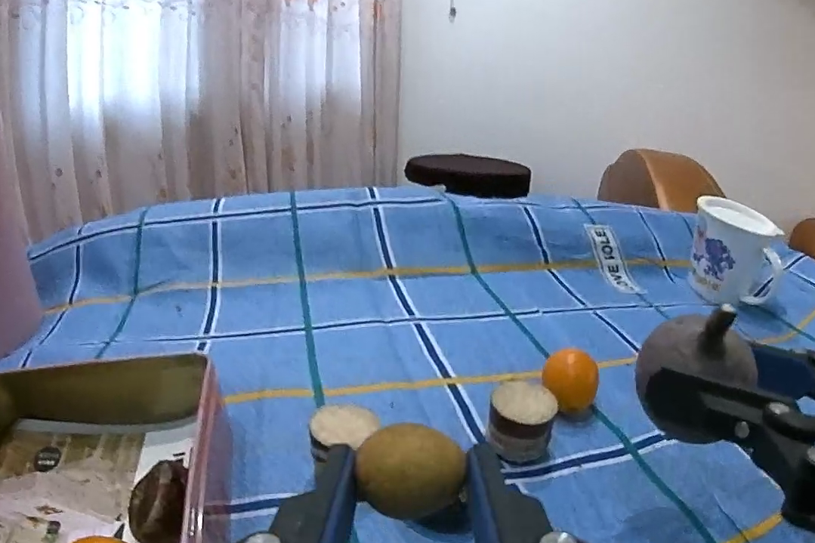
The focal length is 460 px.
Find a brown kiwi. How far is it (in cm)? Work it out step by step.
Location: (412, 471)
Opposite edges: (411, 423), (411, 520)
Apparent size = 520 - 423 = 97 px
Actual size: about 2.5 cm
Distance from the camera = focal length * actual size / apparent size = 460 * 2.5 / 97 = 11.9 cm
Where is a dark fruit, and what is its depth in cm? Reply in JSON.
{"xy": [161, 505], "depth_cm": 14.6}
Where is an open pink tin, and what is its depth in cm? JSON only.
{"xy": [214, 430], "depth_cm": 18.5}
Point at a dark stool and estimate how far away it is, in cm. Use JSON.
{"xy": [468, 177], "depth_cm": 197.5}
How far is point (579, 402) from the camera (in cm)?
24.9
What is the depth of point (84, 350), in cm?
28.4
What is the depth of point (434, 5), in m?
2.07
